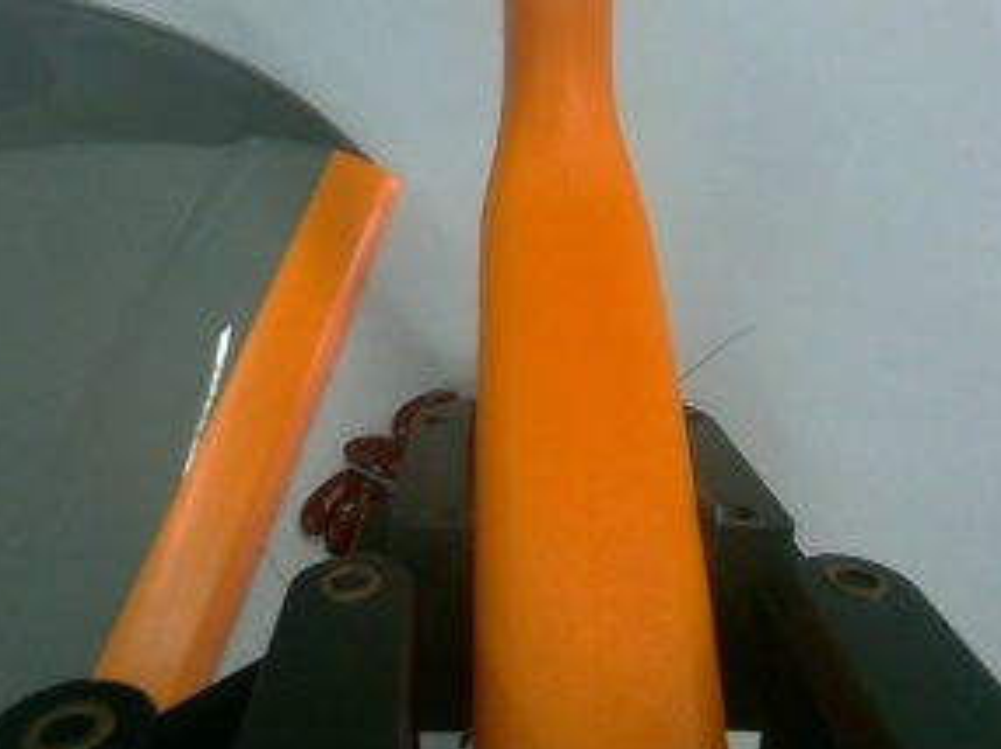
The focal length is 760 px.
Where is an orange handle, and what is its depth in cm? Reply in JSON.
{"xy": [600, 743], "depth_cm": 6.5}
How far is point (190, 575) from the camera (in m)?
0.134
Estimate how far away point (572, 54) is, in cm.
10.7
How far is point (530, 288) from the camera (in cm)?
9.1
